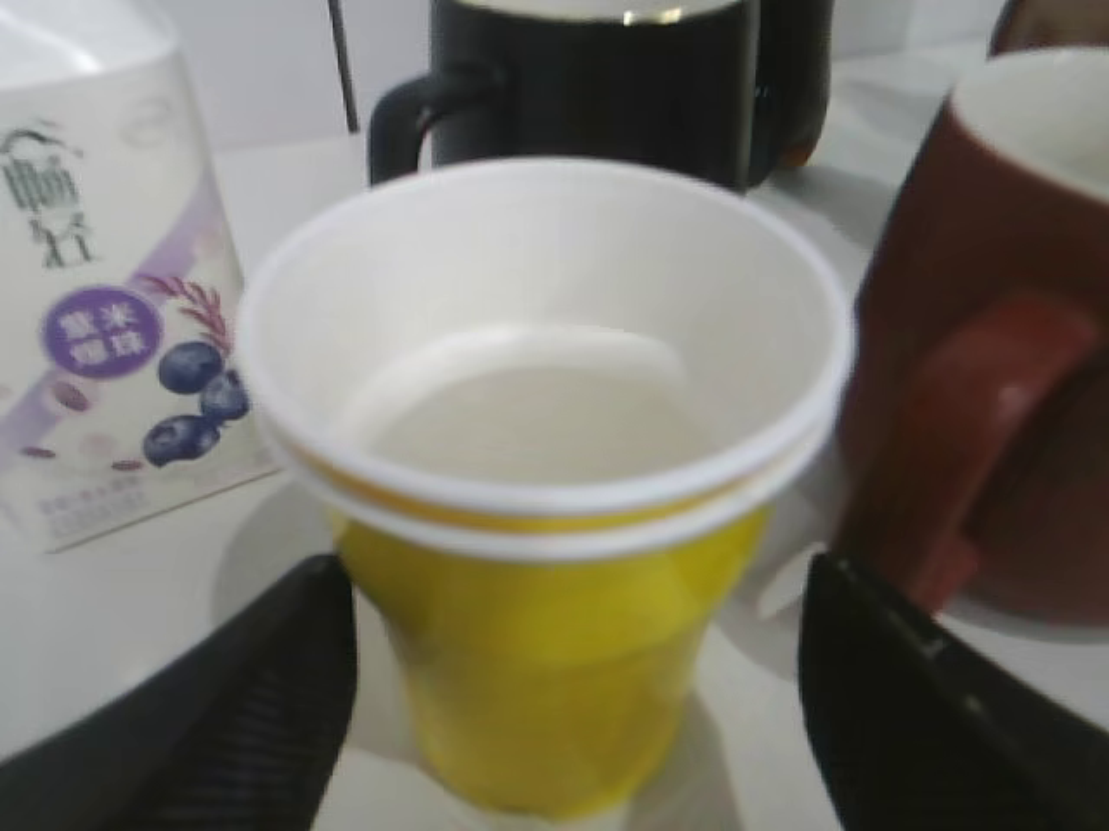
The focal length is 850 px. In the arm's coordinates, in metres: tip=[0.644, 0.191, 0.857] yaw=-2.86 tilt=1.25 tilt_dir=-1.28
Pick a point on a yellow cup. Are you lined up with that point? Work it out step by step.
Yellow cup: pixel (548, 606)
Spot straight below the gripper: (574, 762)
Gap right in the image ~ -0.003 m
Gap up in the image ~ -0.017 m, after correcting for the viewing angle (in raw pixels, the point is above the landing spot)
Image right, in the arm's axes = (cos(yaw), sin(yaw)) = (cos(-2.86), sin(-2.86)) = (-0.961, -0.278)
Image up, in the arm's axes = (-sin(yaw), cos(yaw)) = (0.278, -0.961)
Move = gap right * image right + gap up * image up = -0.003 * (-0.961, -0.278) + (-0.017) * (0.278, -0.961) = (-0.002, 0.017) m
New position = tip + move = (0.644, 0.191) + (-0.002, 0.017) = (0.642, 0.208) m
Length of the move = sqrt((-0.002)**2 + 0.017**2) = 0.017 m
Lined up (within 0.02 m)? 0.017 < 0.02, so yes
